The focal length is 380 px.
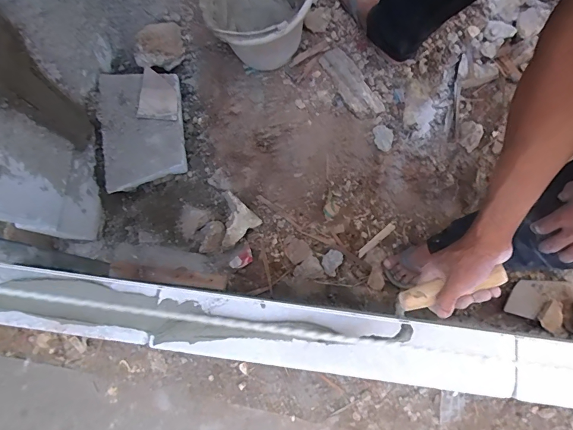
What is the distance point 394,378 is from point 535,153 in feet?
1.32

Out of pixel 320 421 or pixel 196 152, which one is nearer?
pixel 196 152

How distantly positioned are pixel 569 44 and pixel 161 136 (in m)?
0.85

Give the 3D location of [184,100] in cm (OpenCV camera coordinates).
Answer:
(-27.6, -30.9, 102.2)

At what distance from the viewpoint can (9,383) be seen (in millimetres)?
1640

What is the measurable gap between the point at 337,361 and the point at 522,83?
46.3 cm

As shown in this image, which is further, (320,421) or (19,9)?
(320,421)

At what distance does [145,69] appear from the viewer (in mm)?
948

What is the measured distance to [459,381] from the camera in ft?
2.01

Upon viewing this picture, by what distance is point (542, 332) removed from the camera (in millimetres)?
963

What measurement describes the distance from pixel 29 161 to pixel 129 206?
0.32 metres

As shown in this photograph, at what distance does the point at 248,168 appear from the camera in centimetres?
103.1

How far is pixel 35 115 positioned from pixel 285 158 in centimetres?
56.0

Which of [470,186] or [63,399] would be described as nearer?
[470,186]

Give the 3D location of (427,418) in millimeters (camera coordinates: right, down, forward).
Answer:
(626, 906, 1683)

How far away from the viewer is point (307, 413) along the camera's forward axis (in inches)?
66.30

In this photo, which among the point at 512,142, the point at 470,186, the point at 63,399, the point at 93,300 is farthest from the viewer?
the point at 63,399

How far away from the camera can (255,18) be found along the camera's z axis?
0.92 meters

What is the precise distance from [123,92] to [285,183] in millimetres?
473

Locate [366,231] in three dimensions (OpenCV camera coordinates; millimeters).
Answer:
(224, 47, 1060)

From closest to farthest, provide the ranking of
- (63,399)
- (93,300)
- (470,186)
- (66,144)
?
(93,300) < (66,144) < (470,186) < (63,399)

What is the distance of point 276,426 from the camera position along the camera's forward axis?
65.96 inches

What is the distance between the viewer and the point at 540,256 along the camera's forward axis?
629 millimetres
